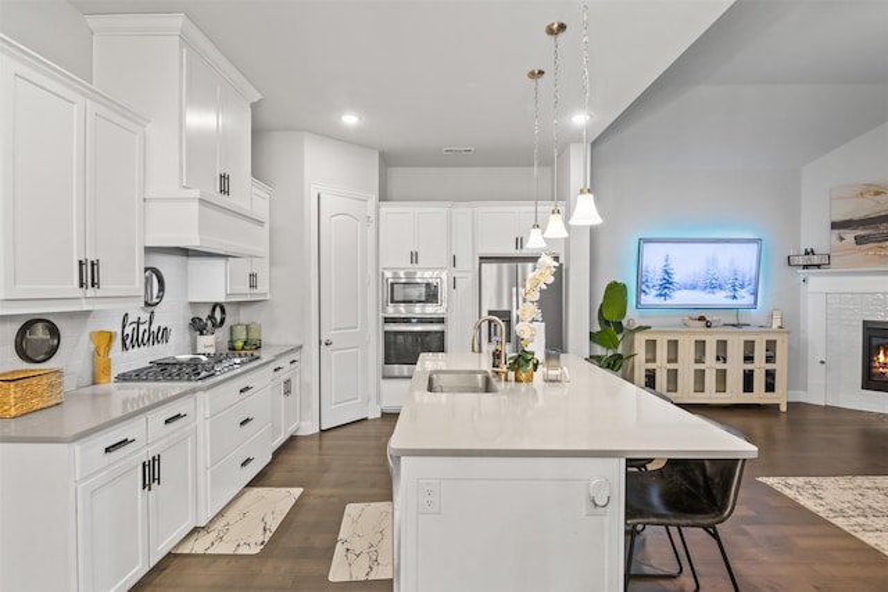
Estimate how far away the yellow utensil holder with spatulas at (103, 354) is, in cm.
254.6
